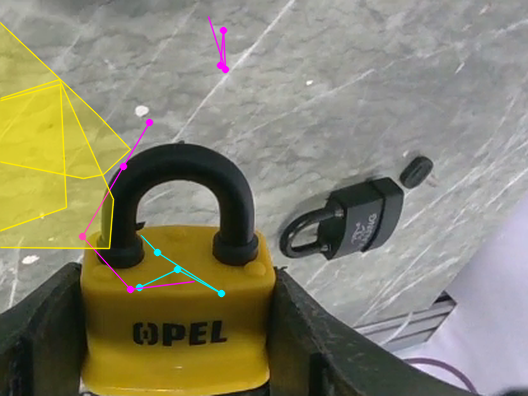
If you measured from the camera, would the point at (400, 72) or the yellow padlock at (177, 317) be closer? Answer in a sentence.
The yellow padlock at (177, 317) is the nearer one.
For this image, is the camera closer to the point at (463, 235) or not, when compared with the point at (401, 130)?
no
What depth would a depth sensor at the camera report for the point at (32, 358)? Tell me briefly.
About 84mm from the camera.
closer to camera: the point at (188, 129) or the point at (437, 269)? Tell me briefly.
The point at (188, 129), it seems.
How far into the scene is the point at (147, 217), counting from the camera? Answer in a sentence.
It's about 296mm away.
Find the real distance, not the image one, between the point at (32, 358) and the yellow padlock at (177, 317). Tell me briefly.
About 40mm, straight-line.
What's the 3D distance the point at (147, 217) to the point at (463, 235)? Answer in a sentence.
It's about 390mm.
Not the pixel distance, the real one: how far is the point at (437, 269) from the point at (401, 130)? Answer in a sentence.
It comes to 270mm.
